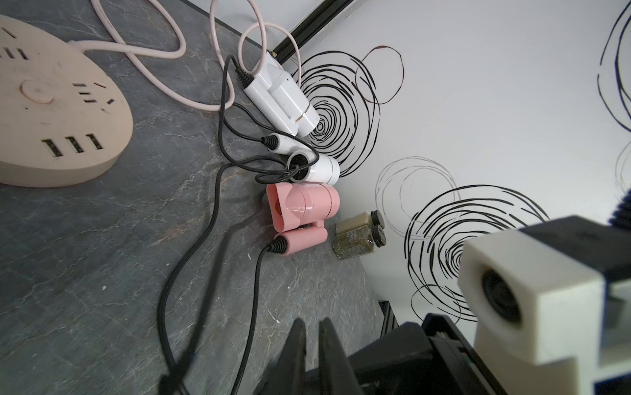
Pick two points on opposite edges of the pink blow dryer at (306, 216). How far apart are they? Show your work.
Physical span ≈ 10.3 cm
Edge pixels: (300, 183), (313, 245)
Apparent span = √((313 - 300)² + (245 - 183)²) = 63 px
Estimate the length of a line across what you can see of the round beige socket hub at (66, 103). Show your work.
Physical span ≈ 10.7 cm
Edge pixels: (66, 43), (66, 185)
Apparent span = 185 - 43 = 142 px
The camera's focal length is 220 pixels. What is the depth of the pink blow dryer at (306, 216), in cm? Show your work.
Depth = focal length · physical span / apparent span = 220 · 10.3 / 63 = 36.0 cm
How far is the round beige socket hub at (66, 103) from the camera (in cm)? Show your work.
Depth = focal length · physical span / apparent span = 220 · 10.7 / 142 = 16.6 cm
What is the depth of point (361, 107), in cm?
57.6
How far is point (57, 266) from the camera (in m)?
0.152
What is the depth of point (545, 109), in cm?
42.9
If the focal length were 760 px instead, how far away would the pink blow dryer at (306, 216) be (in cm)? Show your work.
Depth = focal length · physical span / apparent span = 760 · 10.3 / 63 = 124.3 cm
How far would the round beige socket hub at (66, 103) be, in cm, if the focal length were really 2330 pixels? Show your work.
Depth = focal length · physical span / apparent span = 2330 · 10.7 / 142 = 175.6 cm
